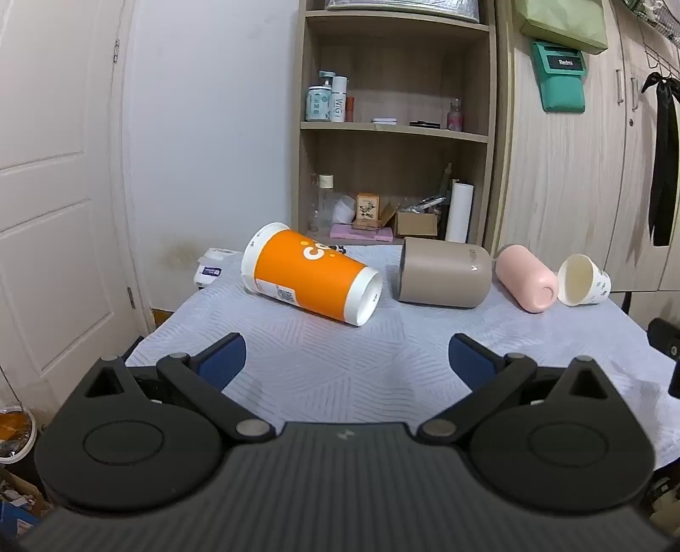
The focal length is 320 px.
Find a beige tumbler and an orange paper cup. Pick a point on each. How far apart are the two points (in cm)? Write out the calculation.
Beige tumbler: at (437, 273), depth ≈ 33.8 cm
Orange paper cup: at (284, 265), depth ≈ 32.4 cm
Gap across the image ≈ 16.4 cm
Depth gap = 33.8 - 32.4 = 1.4 cm
Distance = √(gap across the image² + depth gap²) = √(16.4² + 1.4²) = 16.5 cm
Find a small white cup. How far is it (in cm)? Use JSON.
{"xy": [584, 284], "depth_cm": 34.6}
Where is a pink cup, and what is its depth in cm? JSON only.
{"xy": [527, 278], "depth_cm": 34.6}
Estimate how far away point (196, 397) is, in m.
0.068
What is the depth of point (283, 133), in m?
1.073
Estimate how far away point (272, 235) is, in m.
0.344
